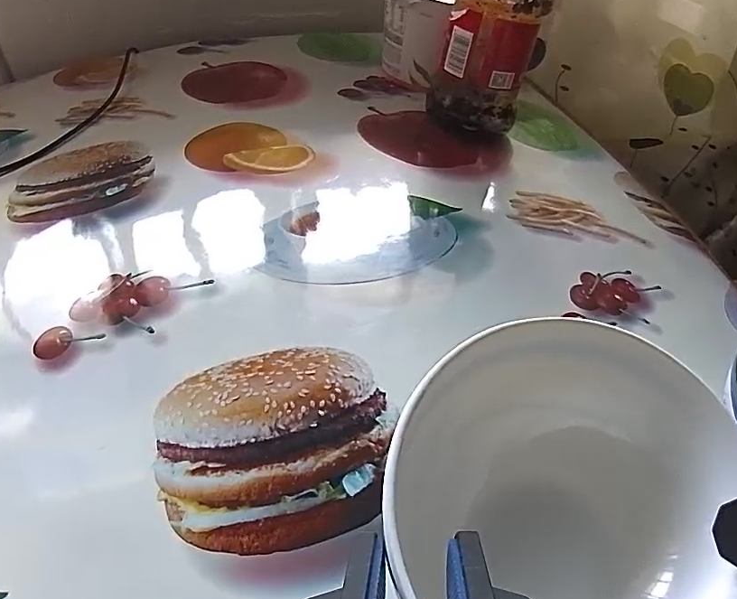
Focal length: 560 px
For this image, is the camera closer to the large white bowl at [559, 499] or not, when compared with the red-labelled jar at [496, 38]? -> Yes.
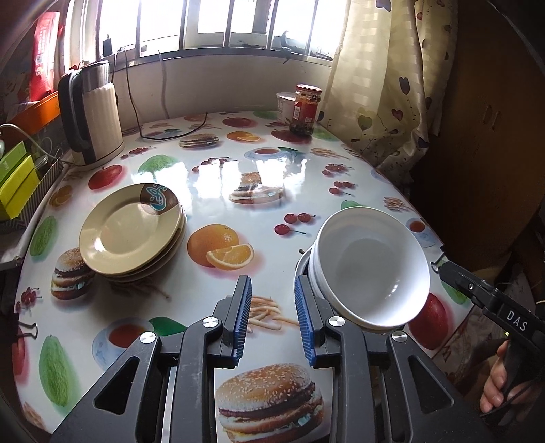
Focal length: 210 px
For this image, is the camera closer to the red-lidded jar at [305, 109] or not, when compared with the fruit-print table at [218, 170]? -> No.
